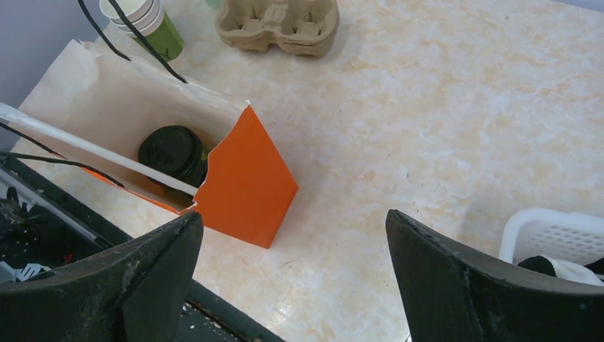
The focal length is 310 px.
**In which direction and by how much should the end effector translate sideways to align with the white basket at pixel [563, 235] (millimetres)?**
300 mm to the right.

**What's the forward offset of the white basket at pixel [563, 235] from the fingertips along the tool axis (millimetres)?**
88 mm.

